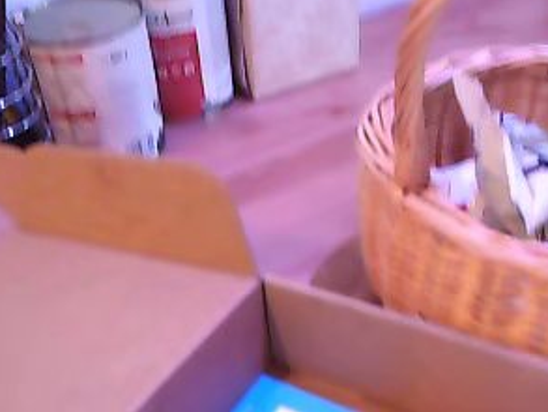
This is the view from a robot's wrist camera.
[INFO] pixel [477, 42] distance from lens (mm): 832
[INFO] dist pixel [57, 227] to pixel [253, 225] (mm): 145
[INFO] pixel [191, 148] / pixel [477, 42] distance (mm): 312
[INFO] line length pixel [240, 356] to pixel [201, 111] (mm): 335
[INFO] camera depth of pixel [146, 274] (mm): 474
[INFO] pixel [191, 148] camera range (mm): 701
